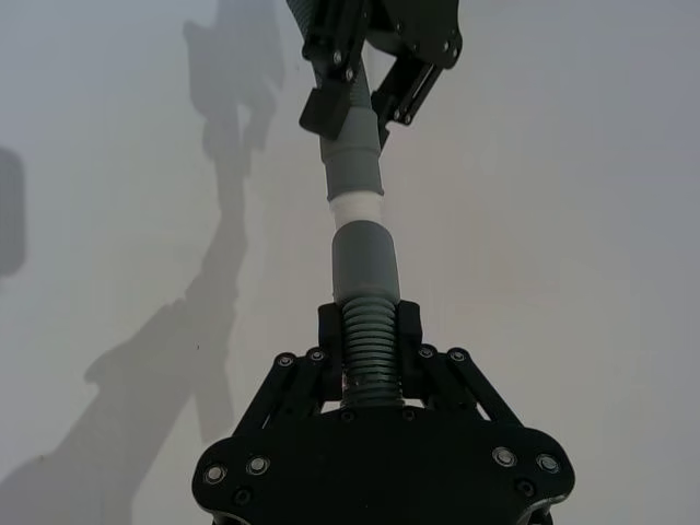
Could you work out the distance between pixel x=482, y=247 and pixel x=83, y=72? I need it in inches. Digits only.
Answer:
15.4
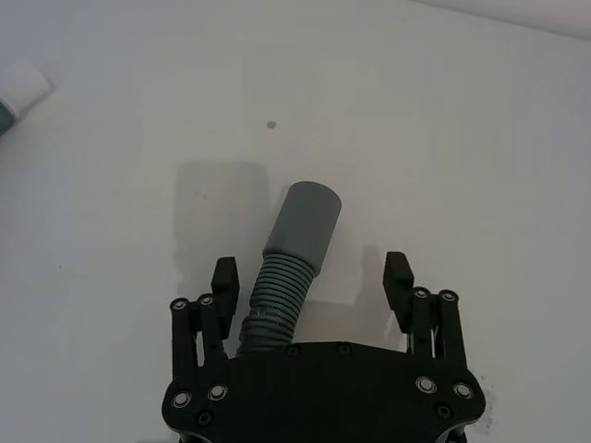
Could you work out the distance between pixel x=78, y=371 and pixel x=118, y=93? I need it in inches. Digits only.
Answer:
6.3
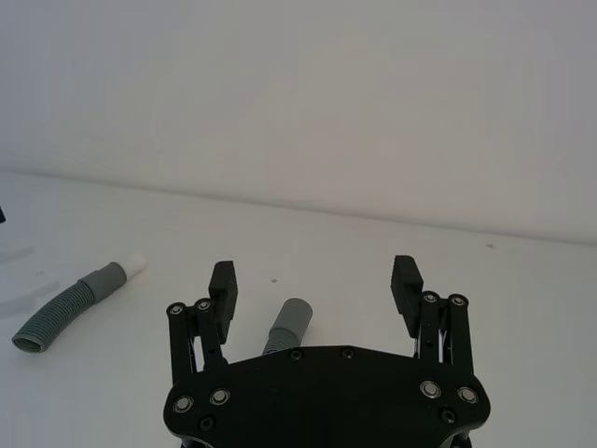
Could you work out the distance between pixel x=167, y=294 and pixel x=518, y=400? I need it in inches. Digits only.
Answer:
12.6
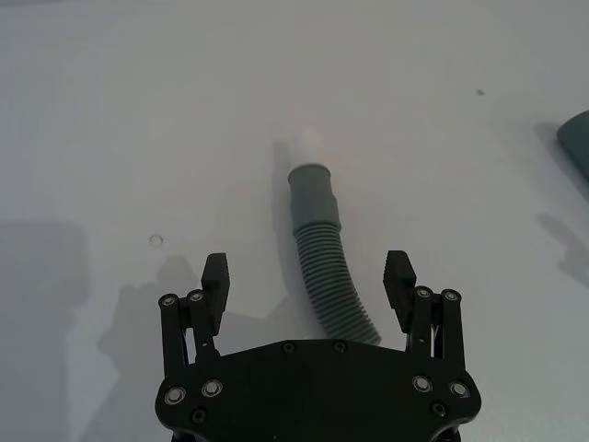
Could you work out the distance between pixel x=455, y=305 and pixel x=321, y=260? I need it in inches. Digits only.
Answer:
2.8
